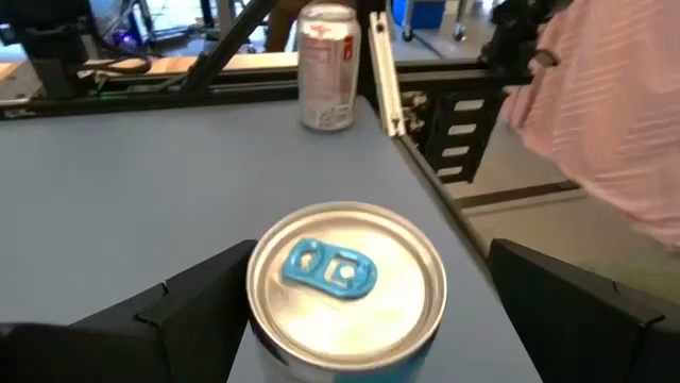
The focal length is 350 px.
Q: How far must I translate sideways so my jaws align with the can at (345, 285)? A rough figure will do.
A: 1 cm left
